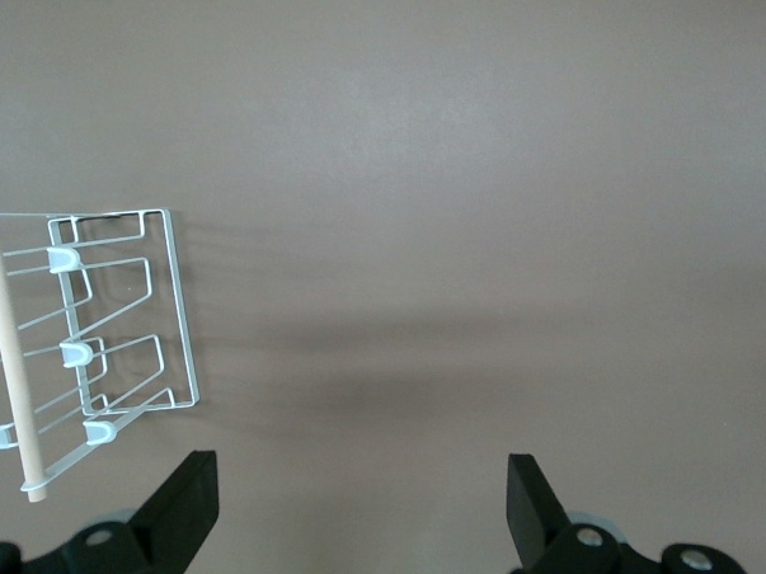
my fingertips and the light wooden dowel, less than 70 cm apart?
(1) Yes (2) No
1
